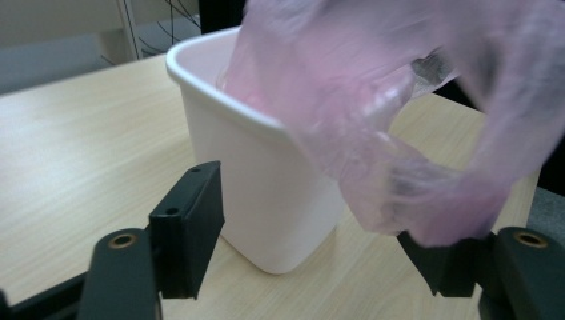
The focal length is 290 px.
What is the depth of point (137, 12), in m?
1.52
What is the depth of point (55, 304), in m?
0.06
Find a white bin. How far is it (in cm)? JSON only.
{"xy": [283, 202], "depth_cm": 17.8}
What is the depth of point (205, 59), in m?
0.20
